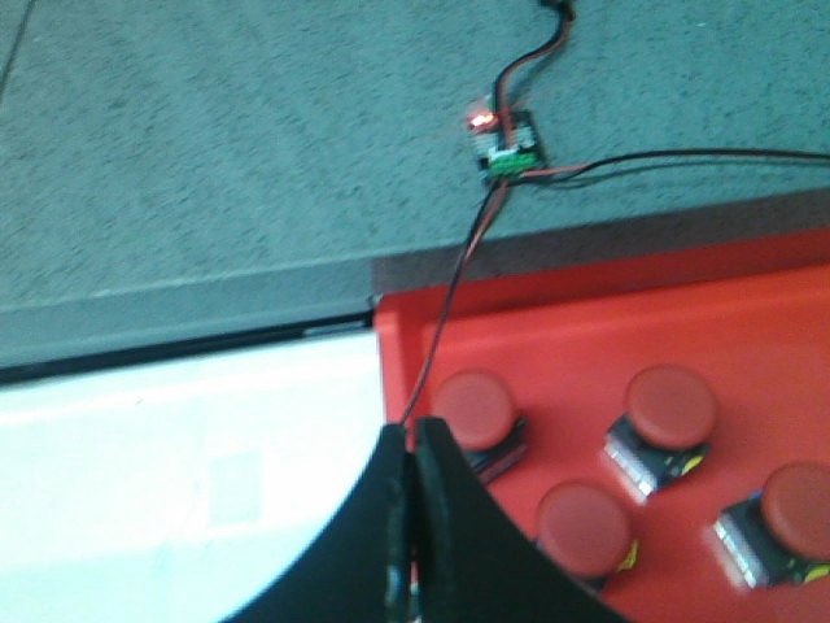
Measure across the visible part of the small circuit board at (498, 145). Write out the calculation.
True span ≈ 3.3 cm
Edge pixels: (475, 153), (535, 133)
Span in the image = √((535 - 475)² + (153 - 133)²) = 63 px
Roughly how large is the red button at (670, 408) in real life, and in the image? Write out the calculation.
True span ≈ 3.6 cm
Edge pixels: (667, 448), (675, 367)
Span in the image = √((675 - 667)² + (448 - 367)²) = 81 px
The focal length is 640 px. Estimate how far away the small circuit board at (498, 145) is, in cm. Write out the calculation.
Depth = focal length × true span / span in the image = 640 × 3.3 / 63 = 33.5 cm
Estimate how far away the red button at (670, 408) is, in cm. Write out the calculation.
Depth = focal length × true span / span in the image = 640 × 3.6 / 81 = 28.4 cm
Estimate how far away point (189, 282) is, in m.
0.324
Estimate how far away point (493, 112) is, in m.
0.341
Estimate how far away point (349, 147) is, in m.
0.357
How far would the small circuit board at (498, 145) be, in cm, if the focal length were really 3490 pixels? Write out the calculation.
Depth = focal length × true span / span in the image = 3490 × 3.3 / 63 = 182.8 cm
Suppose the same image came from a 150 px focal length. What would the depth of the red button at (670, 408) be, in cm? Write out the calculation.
Depth = focal length × true span / span in the image = 150 × 3.6 / 81 = 6.7 cm
